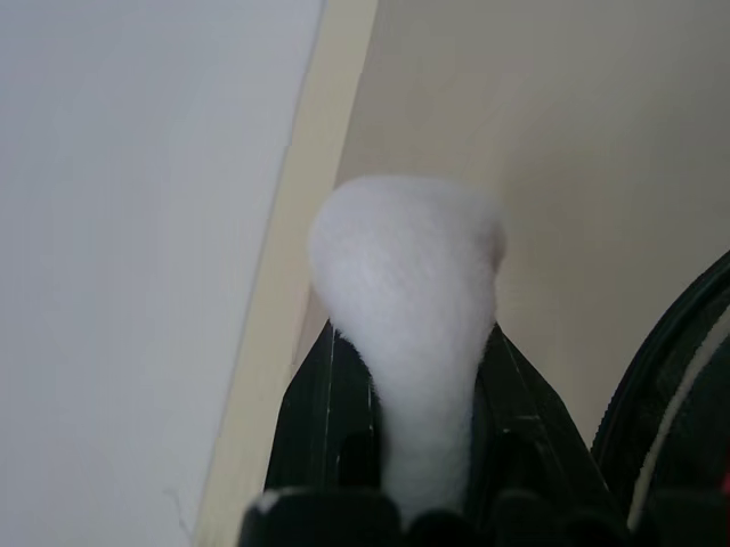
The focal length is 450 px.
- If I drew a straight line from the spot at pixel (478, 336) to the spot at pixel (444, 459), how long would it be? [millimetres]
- 18 millimetres
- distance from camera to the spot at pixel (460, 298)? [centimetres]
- 6.4 centimetres
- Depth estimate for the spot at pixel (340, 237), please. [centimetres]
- 6.7 centimetres
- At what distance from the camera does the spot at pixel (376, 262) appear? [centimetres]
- 6.3 centimetres
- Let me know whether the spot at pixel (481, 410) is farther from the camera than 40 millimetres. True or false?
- true
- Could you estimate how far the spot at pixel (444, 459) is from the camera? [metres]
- 0.061 metres
